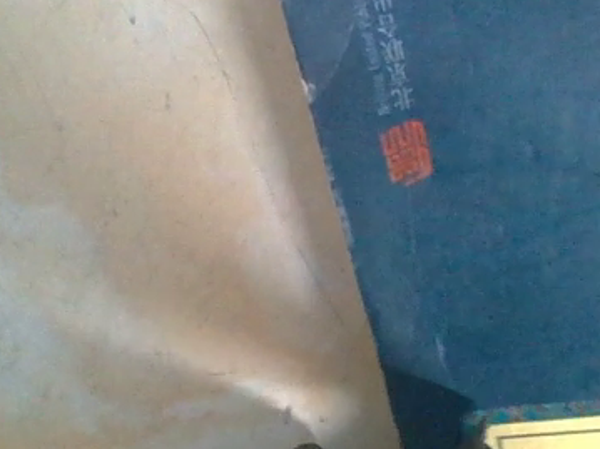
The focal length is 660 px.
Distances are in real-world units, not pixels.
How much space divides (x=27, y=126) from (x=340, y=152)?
0.115 feet

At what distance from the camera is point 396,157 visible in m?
0.08

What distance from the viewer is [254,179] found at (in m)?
0.08

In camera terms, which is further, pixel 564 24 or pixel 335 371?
pixel 335 371

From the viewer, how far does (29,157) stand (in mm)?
75

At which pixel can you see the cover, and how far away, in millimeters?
(406,154), 79 millimeters

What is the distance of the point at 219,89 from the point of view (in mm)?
82

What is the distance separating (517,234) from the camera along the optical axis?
3.01 inches

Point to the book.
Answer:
[597,162]

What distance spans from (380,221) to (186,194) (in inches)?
0.94

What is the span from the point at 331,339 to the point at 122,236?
1.22 inches

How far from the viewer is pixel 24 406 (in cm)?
7.7

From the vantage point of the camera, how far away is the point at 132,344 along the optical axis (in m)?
0.08

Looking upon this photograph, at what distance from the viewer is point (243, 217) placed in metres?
0.08

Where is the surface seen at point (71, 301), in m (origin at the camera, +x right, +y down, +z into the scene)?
(-0.026, 0.009, 0.078)

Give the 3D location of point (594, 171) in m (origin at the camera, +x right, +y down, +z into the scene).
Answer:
(0.034, -0.006, 0.072)
